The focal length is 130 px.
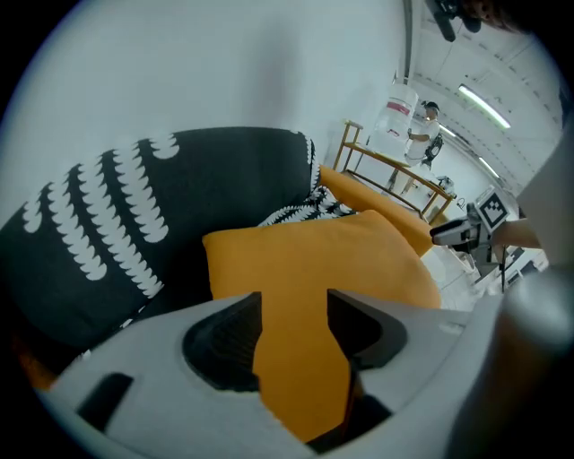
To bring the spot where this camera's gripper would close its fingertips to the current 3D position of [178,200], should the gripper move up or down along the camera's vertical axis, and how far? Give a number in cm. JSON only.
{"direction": "up", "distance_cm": 10.0}

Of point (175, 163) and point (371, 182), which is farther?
point (371, 182)

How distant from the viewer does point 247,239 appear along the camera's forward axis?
0.756ft

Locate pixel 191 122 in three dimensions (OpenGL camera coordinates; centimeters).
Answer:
(-19.8, 21.3, -19.8)

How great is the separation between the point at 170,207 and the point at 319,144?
71.8 centimetres

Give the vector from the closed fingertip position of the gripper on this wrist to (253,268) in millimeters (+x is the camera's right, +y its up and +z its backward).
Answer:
(-61, -9, -83)

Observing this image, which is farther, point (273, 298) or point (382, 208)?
point (382, 208)

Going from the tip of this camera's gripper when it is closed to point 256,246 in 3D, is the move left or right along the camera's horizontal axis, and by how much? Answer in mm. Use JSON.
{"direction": "left", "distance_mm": 63}

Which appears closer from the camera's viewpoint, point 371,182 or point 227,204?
point 227,204

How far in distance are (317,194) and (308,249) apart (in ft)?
1.138

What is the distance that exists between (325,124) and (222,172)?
1.988 ft

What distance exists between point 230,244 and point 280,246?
0.279 feet

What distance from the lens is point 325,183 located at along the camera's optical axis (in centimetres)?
52.4

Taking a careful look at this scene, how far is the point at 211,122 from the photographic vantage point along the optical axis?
9.05 inches

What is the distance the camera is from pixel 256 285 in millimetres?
178

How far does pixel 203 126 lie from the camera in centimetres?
22.3

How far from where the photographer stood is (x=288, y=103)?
0.348 m

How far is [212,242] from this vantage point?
8.91 inches

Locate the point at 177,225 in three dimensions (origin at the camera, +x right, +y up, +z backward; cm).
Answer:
(-20.3, 0.3, -20.5)

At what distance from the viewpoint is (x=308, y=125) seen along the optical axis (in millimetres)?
495

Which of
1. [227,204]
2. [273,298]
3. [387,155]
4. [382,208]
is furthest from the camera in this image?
[387,155]

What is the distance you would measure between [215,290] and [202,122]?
32.7cm

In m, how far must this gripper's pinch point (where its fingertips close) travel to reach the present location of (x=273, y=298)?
0.080

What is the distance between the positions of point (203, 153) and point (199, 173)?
0.130 feet

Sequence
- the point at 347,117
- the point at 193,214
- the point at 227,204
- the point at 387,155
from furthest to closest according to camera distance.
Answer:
the point at 347,117, the point at 387,155, the point at 227,204, the point at 193,214

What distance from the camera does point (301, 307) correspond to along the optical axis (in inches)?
6.52

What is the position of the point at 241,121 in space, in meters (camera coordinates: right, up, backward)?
(-0.121, 0.271, -0.284)
